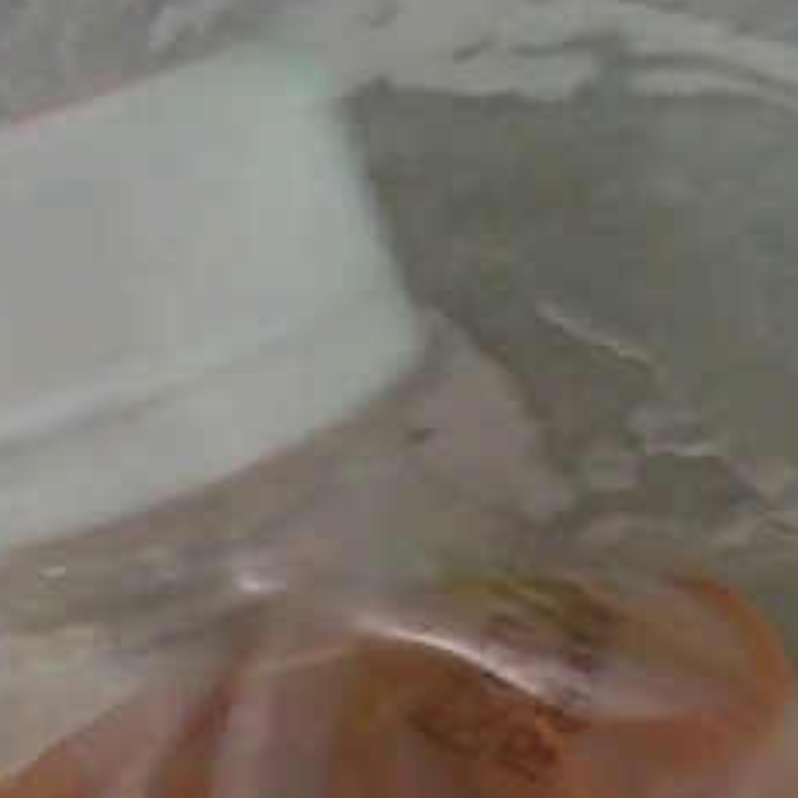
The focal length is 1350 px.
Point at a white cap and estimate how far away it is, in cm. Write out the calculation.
Location: (67, 323)
Edge pixels: (20, 125), (162, 504)
Size in pixels = √((162 − 20)² + (504 − 125)²) = 405 px
Physical size ≈ 2.9 cm
Depth = focal length × physical size ÷ size in pixels = 1350 × 2.9 ÷ 405 = 9.7 cm
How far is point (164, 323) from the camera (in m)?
0.098
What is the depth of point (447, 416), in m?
0.101
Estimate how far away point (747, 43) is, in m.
0.089
